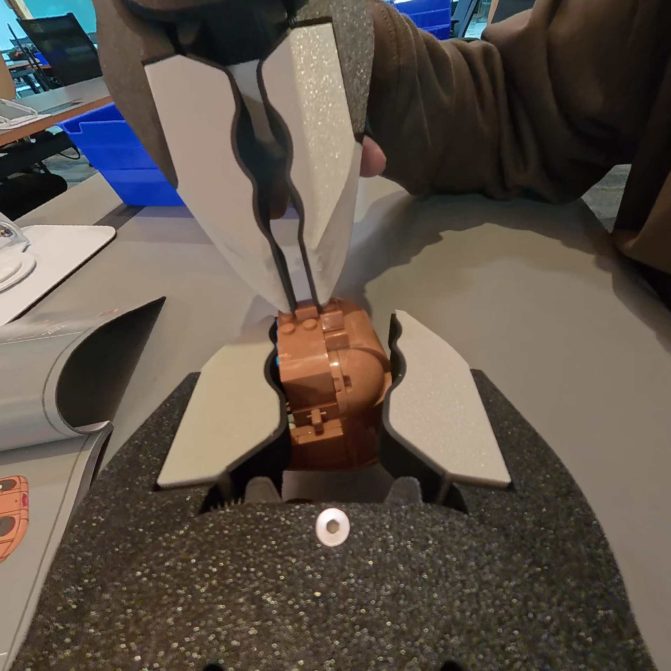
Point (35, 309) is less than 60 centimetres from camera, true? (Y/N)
Y

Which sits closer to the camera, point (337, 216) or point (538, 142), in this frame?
point (337, 216)

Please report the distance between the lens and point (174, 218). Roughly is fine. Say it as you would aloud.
thirty-eight centimetres

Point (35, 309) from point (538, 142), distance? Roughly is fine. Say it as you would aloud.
fifty-one centimetres

